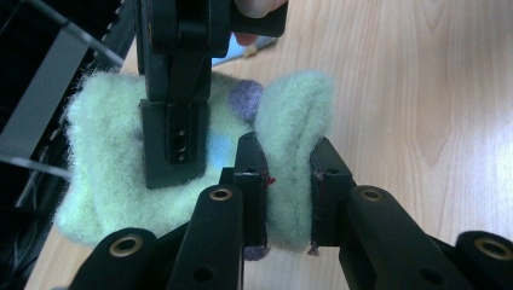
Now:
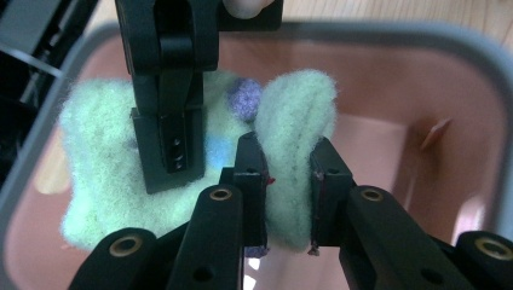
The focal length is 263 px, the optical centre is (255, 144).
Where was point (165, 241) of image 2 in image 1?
on the gripper
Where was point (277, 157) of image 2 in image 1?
moved
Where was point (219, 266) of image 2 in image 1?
on the gripper
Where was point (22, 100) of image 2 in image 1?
[22, 200]
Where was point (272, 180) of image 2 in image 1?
moved
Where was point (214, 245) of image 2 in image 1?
on the gripper
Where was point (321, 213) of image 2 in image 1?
on the gripper
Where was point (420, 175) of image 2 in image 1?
out of view
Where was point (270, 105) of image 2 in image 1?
moved
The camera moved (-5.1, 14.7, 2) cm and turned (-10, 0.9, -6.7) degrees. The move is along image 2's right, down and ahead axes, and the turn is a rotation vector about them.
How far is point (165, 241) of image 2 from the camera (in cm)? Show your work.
In image 1: it moves with the camera, so can't triangulate
Estimated depth ≈ 6.1 cm
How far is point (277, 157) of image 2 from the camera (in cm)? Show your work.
In image 1: it moved, so can't triangulate
Estimated depth ≈ 8.6 cm
